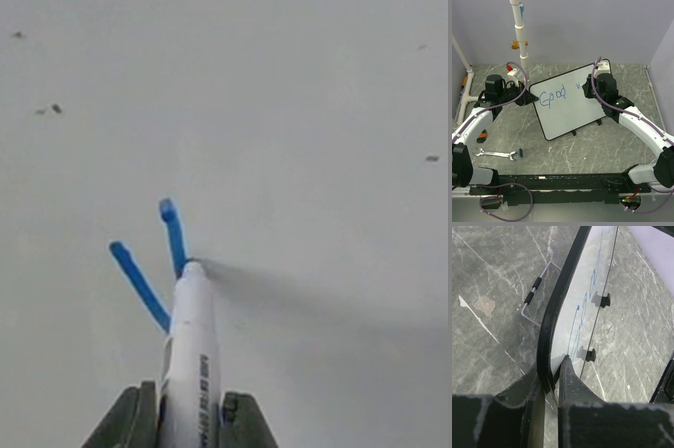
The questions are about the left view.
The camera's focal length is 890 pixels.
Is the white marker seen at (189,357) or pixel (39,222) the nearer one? the white marker seen at (189,357)
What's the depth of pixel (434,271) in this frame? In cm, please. 19.4 centimetres
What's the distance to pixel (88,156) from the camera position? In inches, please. 7.1 inches
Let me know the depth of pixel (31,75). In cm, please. 17.1 centimetres
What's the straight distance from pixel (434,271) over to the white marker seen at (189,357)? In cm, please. 7.0 centimetres
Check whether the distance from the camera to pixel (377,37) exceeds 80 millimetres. yes
